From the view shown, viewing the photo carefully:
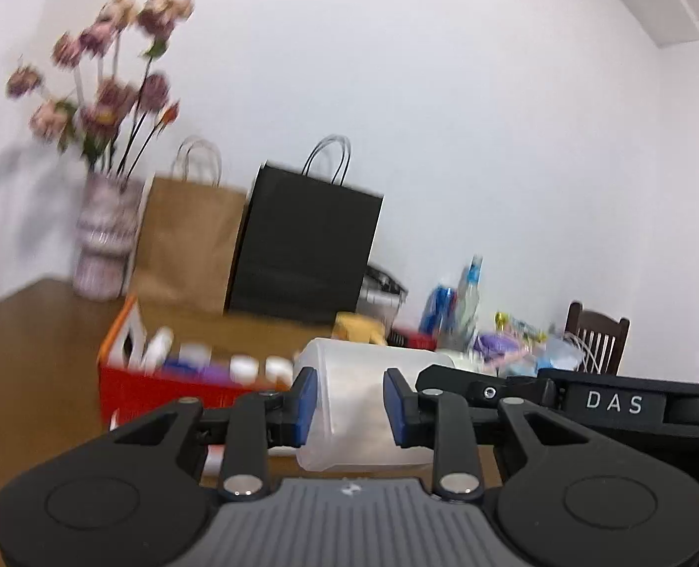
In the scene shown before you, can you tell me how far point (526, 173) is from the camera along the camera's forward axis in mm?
986

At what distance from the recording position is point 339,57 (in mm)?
755

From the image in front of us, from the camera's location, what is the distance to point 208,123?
701 millimetres

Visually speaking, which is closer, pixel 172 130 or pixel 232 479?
pixel 232 479

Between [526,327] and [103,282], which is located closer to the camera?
[103,282]

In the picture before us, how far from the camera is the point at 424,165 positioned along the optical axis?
0.88 meters

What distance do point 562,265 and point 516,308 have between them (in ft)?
0.80

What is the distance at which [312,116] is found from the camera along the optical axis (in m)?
0.77

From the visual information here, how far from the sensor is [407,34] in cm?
78.9

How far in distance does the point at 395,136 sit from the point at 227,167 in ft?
1.31

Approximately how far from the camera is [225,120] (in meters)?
0.71

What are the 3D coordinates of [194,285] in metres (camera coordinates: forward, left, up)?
(0.687, 0.307, -0.004)

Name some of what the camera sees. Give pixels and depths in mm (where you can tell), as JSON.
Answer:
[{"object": "black paper bag", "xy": [305, 248], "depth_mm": 719}, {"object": "translucent white plastic jug", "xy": [362, 391], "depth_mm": 159}, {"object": "chair", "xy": [597, 337], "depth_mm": 1131}, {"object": "brown paper bag", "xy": [186, 248], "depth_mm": 682}, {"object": "wooden table", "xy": [32, 352]}, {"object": "red cardboard box", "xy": [166, 389], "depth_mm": 300}]

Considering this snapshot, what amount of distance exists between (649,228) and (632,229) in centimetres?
19.2

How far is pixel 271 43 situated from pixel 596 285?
134.8 centimetres

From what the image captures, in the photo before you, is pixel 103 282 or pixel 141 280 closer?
pixel 103 282

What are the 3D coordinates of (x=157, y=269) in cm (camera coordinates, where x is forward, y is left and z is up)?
(67.3, 38.6, 2.9)

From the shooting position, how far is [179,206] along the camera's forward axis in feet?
2.22
